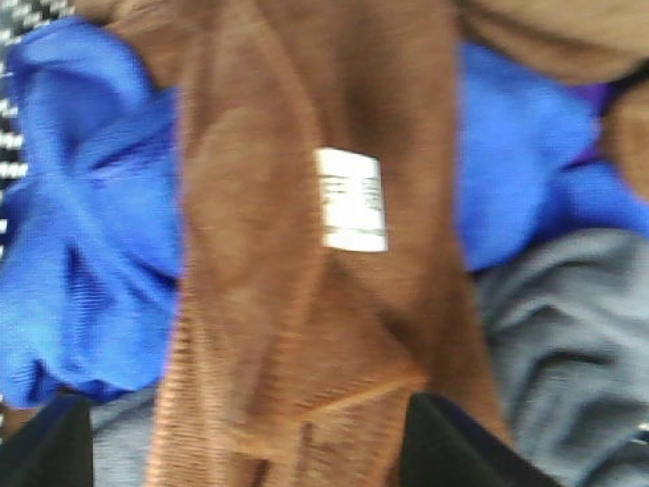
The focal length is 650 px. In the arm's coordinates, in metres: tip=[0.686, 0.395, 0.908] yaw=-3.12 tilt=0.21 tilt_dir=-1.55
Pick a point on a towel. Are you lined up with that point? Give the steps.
Towel: pixel (274, 327)
Spot straight below the gripper: (243, 390)
Gap right in the image ≈ 0.007 m
Gap up in the image ≈ 0.014 m
Image right, in the arm's axes = (cos(yaw), sin(yaw)) = (cos(-3.12), sin(-3.12)) = (-1.000, -0.022)
Image up, in the arm's axes = (-sin(yaw), cos(yaw)) = (0.022, -1.000)
Move = gap right × image right + gap up × image up = 0.007 × (-1.000, -0.022) + 0.014 × (0.022, -1.000) = (-0.007, -0.014) m
Goal = tip + move = (0.686, 0.395) + (-0.007, -0.014) = (0.679, 0.381) m
Length of the move = √((-0.007)² + (-0.014)²) = 0.016 m
Lined up (within 0.02 m)? 0.016 < 0.02, so yes
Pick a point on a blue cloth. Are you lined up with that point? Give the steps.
Blue cloth: pixel (82, 275)
Spot straight below the gripper: (243, 390)
Gap right in the image ≈ -0.052 m
Gap up in the image ≈ 0.014 m
Image right, in the arm's axes = (cos(yaw), sin(yaw)) = (cos(-3.12), sin(-3.12)) = (-1.000, -0.022)
Image up, in the arm's axes = (-sin(yaw), cos(yaw)) = (0.022, -1.000)
Move = gap right × image right + gap up × image up = -0.052 × (-1.000, -0.022) + 0.014 × (0.022, -1.000) = (0.052, -0.013) m
Goal = tip + move = (0.686, 0.395) + (0.052, -0.013) = (0.738, 0.382) m
Length of the move = √(0.052² + (-0.013)²) = 0.054 m
Lined up (within 0.02 m)? 0.054 ≥ 0.02, so no
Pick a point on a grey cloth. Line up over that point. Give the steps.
Grey cloth: pixel (580, 341)
Spot straight below the gripper: (243, 390)
Gap right in the image ≈ 0.117 m
Gap up in the image ≈ -0.007 m, after correcting for the viewing angle (in raw pixels, the point is above the landing spot)
Image right, in the arm's axes = (cos(yaw), sin(yaw)) = (cos(-3.12), sin(-3.12)) = (-1.000, -0.022)
Image up, in the arm's axes = (-sin(yaw), cos(yaw)) = (0.022, -1.000)
Move = gap right × image right + gap up × image up = 0.117 × (-1.000, -0.022) + (-0.007) × (0.022, -1.000) = (-0.117, 0.004) m
Goal = tip + move = (0.686, 0.395) + (-0.117, 0.004) = (0.569, 0.399) m
Length of the move = √((-0.117)² + 0.004²) = 0.117 m
Lined up already (within 0.02 m)? 0.117 ≥ 0.02, so no
